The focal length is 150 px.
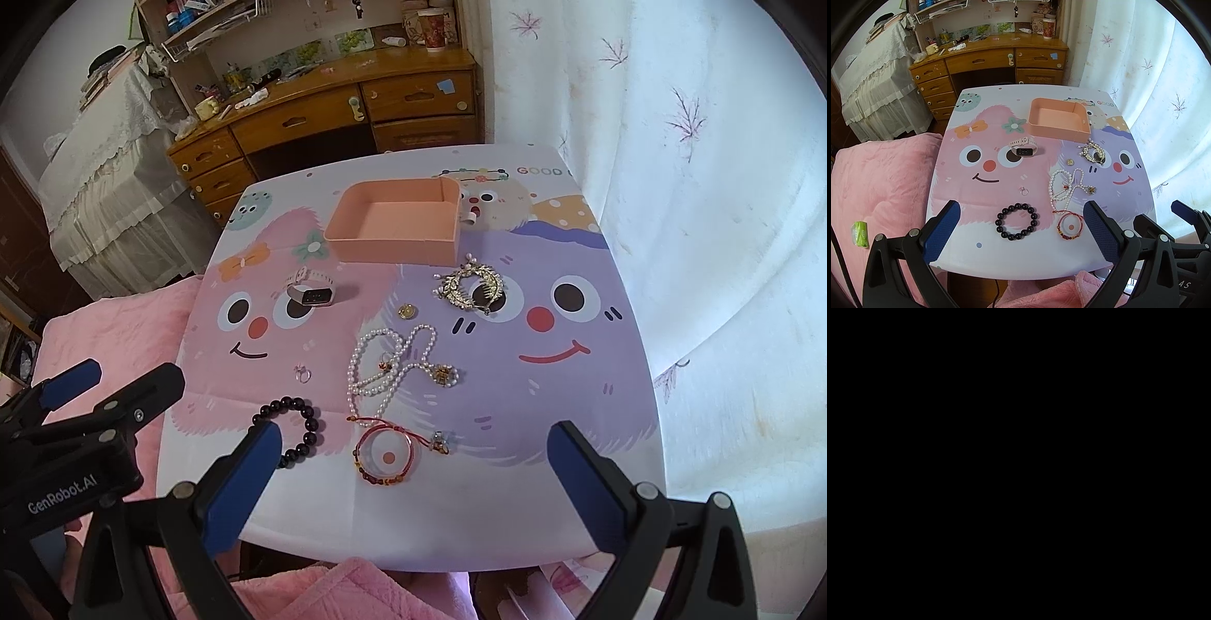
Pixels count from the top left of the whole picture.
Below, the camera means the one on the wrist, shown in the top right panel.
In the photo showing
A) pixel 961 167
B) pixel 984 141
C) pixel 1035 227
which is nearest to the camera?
pixel 1035 227

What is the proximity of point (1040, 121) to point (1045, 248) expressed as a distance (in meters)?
0.359

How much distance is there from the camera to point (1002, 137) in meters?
0.421

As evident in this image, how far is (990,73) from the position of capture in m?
1.184

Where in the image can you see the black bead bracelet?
(1017, 221)

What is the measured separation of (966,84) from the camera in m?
1.117

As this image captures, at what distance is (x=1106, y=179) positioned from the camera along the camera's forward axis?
349 millimetres

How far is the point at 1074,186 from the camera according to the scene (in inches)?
13.54

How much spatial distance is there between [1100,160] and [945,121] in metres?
1.377

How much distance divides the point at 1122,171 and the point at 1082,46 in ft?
2.106

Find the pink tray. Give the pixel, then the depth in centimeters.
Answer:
(1080, 135), 37.8 centimeters

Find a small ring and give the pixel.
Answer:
(1024,190)

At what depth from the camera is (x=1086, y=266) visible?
24.6 centimetres

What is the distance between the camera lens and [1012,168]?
0.372 meters

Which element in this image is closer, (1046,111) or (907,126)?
(1046,111)

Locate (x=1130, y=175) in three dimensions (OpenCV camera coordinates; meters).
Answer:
(0.332, 0.044, 0.350)

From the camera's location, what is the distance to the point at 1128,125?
1.453 feet

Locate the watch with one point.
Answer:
(1024,147)

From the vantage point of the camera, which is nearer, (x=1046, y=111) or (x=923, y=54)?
(x=1046, y=111)

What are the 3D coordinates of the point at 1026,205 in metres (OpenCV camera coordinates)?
(0.013, 0.099, 0.313)

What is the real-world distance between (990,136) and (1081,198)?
0.303m
